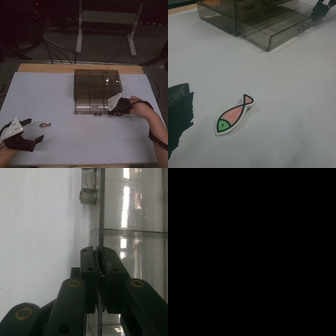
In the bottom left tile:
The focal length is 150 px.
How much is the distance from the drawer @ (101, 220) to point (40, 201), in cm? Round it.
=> Best guess: 6 cm.
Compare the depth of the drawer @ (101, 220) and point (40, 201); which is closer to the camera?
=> Going with the drawer @ (101, 220).
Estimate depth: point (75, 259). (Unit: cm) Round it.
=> Approximately 12 cm.
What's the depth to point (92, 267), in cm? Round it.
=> It's 8 cm away.
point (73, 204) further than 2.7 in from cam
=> Yes
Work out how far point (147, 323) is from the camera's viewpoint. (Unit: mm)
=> It's 48 mm away.
